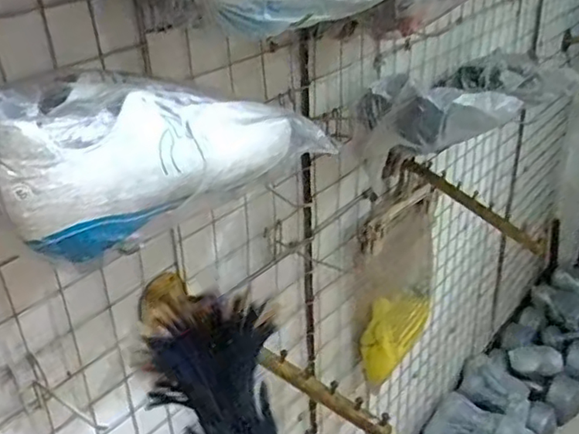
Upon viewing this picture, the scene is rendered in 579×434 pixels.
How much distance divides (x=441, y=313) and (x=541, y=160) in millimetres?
709

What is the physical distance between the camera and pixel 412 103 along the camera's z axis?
769 millimetres

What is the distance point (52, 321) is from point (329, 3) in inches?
15.76

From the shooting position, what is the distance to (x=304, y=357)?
1019 mm

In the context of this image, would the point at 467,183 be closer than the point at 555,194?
Yes

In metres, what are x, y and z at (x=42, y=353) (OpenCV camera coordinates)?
(-0.245, 0.135, 0.599)

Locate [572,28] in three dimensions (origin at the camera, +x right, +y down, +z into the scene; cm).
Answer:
(74.2, -49.6, 163.1)

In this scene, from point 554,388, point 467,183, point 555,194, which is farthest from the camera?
point 555,194

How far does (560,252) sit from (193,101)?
1.931 meters

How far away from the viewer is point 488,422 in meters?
1.561

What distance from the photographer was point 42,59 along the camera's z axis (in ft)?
1.682

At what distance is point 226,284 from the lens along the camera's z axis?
79.1cm

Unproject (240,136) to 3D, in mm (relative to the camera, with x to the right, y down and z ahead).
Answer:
(-37, -62, 465)

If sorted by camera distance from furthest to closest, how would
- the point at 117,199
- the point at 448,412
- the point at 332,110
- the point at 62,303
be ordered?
the point at 448,412
the point at 332,110
the point at 62,303
the point at 117,199

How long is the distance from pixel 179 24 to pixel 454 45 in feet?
2.319

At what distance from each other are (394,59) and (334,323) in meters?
0.451

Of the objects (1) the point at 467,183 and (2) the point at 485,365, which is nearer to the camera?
(1) the point at 467,183

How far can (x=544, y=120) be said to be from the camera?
1846mm

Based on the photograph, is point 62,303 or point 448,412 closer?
point 62,303

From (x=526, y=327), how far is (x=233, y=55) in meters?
1.571

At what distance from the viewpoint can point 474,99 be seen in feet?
2.649

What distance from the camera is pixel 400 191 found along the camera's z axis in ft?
3.610

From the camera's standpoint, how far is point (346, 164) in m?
0.928
